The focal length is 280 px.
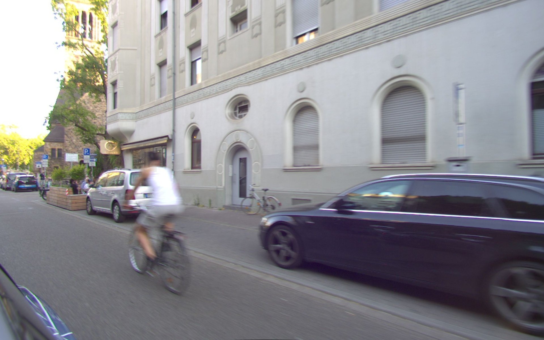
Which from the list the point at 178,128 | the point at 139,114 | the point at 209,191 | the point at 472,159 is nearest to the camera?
the point at 472,159

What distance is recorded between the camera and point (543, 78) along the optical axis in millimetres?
5436

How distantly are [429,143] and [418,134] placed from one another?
0.34m

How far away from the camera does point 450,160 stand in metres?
5.60

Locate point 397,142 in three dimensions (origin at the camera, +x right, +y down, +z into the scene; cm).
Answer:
(327, -64, 715)

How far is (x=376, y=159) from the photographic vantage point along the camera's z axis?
24.1 ft

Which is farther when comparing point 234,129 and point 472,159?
point 234,129

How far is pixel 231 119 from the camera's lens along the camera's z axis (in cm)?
1130

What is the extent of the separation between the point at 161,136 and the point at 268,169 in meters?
7.91

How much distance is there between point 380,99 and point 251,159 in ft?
16.7

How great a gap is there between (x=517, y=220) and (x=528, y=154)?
4.03m

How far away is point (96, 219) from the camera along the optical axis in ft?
31.7

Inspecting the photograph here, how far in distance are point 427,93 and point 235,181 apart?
7.30 metres

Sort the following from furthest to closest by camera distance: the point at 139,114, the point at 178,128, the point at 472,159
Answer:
the point at 139,114 → the point at 178,128 → the point at 472,159

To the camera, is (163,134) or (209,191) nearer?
(209,191)

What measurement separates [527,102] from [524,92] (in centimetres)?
22

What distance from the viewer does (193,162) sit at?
13.7 meters

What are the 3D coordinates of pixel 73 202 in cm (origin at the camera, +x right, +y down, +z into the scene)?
(-811, 137, 1183)

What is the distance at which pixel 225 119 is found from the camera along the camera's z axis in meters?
11.4

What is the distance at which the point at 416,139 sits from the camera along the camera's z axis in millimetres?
6893

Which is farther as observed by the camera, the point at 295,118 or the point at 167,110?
the point at 167,110

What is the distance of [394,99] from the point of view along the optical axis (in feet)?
23.8

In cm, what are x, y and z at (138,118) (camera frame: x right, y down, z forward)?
(-779, -296, 1700)
